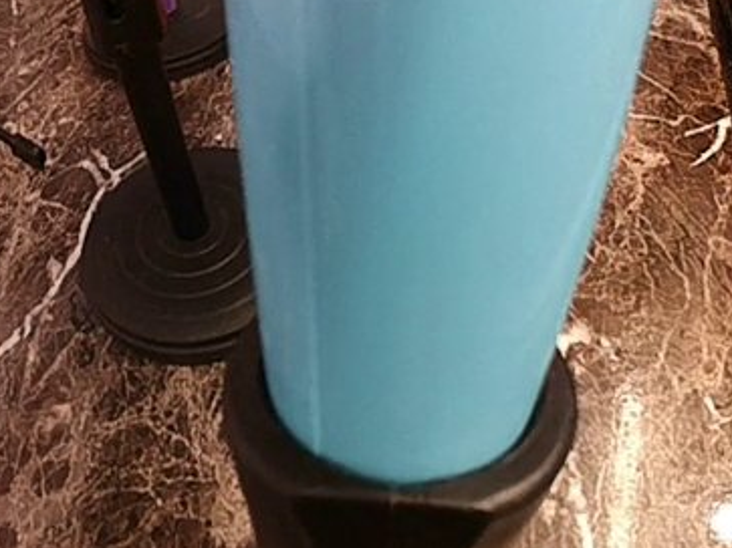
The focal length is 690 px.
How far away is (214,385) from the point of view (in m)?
0.28

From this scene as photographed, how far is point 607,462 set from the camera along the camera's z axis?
0.26 m

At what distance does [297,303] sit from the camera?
0.198 feet

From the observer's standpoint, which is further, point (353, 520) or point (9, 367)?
point (9, 367)

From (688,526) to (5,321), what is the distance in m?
0.32

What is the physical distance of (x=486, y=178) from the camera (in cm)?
4.9

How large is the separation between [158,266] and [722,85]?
1.144ft

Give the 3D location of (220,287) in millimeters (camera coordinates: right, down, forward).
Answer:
(-61, 5, 287)

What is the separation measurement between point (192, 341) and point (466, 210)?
0.793ft

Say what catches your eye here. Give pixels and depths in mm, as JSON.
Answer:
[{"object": "black stand", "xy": [400, 502], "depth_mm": 68}, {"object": "smooth blue microphone", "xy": [422, 119], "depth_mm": 46}]

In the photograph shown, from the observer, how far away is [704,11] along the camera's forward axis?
1.403ft

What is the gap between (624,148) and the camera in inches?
13.94

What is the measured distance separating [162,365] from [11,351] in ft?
0.25

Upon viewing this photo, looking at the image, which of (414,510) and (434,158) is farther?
(414,510)

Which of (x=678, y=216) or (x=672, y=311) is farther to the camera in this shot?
(x=678, y=216)

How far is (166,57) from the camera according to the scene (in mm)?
367

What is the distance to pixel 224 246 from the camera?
29.6 cm

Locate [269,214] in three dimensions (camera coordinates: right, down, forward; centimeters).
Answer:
(-0.8, -0.5, 5.7)
